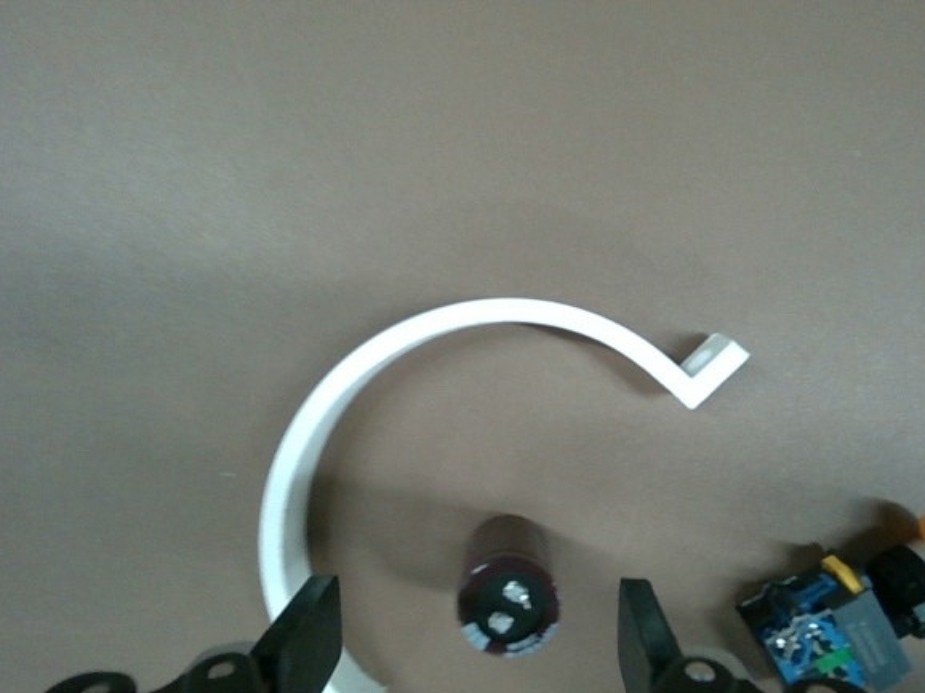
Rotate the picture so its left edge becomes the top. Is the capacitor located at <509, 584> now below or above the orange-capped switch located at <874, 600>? Above.
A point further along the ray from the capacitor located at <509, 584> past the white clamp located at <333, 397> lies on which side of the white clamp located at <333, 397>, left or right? Left.
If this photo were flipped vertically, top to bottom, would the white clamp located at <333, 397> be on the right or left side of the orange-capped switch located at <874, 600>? Left.
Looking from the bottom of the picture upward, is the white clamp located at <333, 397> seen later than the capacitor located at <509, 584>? Yes.
